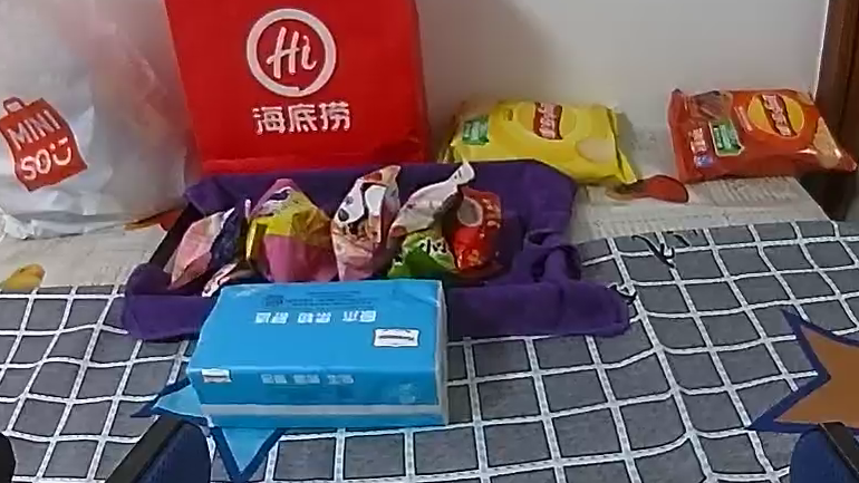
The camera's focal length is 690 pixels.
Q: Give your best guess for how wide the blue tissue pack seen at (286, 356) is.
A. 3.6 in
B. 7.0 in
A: A
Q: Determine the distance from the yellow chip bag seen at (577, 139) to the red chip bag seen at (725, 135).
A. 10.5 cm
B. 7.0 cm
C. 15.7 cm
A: C
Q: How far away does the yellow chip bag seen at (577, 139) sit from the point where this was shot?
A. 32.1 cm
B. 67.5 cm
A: B
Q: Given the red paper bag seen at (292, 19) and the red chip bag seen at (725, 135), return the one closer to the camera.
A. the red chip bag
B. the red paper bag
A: B
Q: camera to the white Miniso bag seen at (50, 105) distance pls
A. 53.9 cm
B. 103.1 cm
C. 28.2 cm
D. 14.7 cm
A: A
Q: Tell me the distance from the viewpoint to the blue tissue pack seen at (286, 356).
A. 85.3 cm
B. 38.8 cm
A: B
